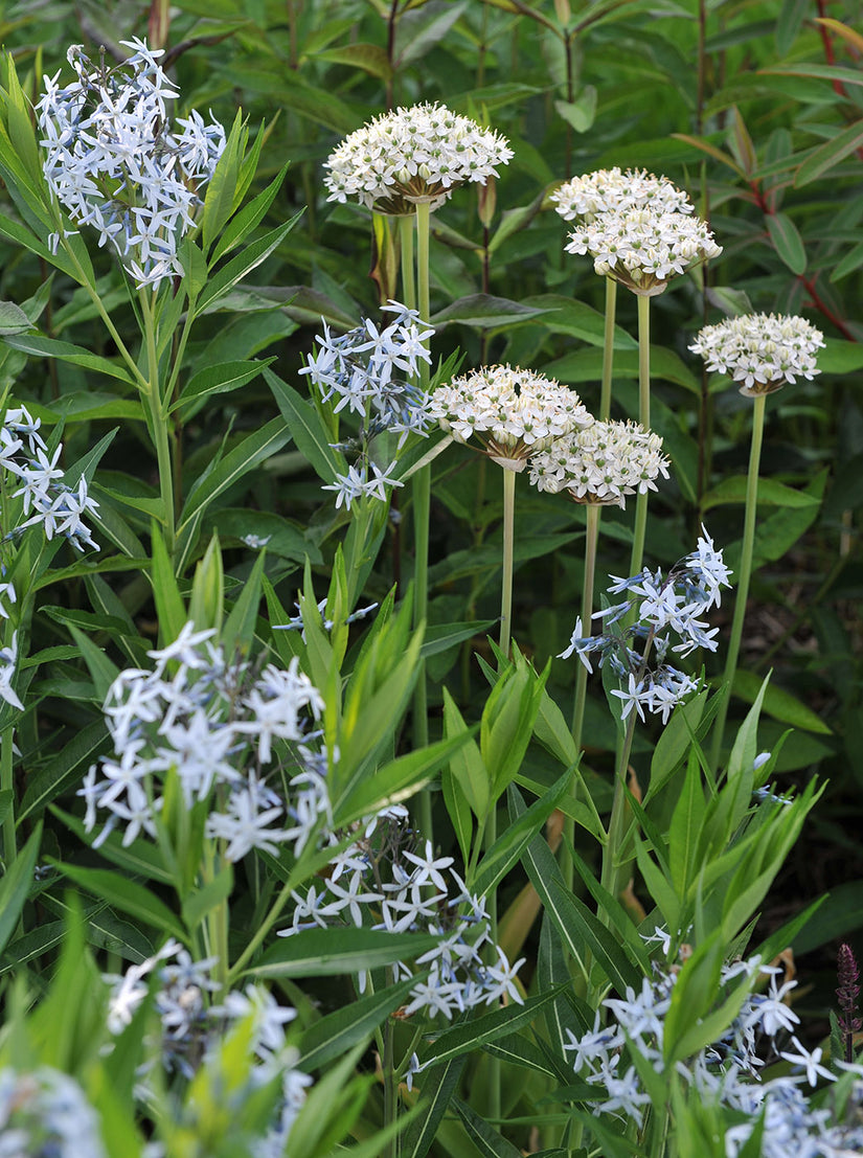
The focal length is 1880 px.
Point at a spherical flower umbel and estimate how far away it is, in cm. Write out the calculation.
Pixel: (412, 159)
Opposite edges: (324, 177), (505, 140)
Size in the image = √((505 − 324)² + (177 − 140)²) = 185 px
Physical size ≈ 7.6 cm
Distance from the camera = focal length × physical size ÷ size in the image = 1880 × 7.6 ÷ 185 = 77.2 cm
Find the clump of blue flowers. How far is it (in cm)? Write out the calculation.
Pixel: (656, 629)
Opposite edges: (612, 694), (711, 541)
Size in the image = √((711 − 612)² + (694 − 541)²) = 182 px
Physical size ≈ 7.2 cm
Distance from the camera = focal length × physical size ÷ size in the image = 1880 × 7.2 ÷ 182 = 74.4 cm
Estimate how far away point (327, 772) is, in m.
0.602
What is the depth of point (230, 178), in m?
0.768
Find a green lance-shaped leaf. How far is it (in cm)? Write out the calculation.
Pixel: (340, 953)
Opposite edges: (249, 970), (439, 939)
Size in the image = √((439 − 249)² + (970 − 939)²) = 193 px
Physical size ≈ 6.2 cm
Distance from the camera = focal length × physical size ÷ size in the image = 1880 × 6.2 ÷ 193 = 60.4 cm
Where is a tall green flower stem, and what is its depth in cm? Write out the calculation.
Pixel: (422, 512)
Opposite edges: (422, 202), (427, 836)
Size in the image = √((427 − 422)² + (836 − 202)²) = 634 px
Physical size ≈ 27.7 cm
Distance from the camera = focal length × physical size ÷ size in the image = 1880 × 27.7 ÷ 634 = 82.1 cm
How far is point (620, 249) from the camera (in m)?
0.783
